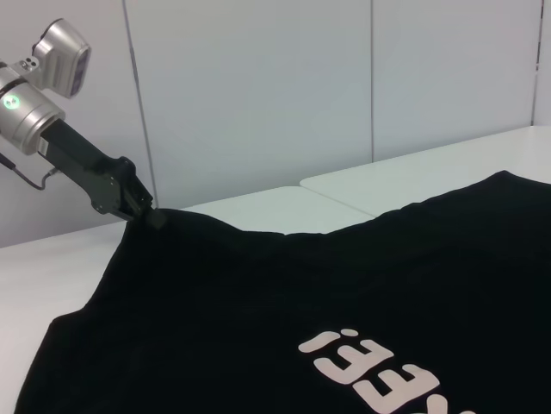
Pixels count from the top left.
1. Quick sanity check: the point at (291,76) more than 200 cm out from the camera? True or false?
false
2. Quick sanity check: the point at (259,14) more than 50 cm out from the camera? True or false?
true
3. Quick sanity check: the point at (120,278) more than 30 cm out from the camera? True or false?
true
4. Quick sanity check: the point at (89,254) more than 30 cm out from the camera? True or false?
true
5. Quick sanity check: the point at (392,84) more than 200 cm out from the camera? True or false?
false
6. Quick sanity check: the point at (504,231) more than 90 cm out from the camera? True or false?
false
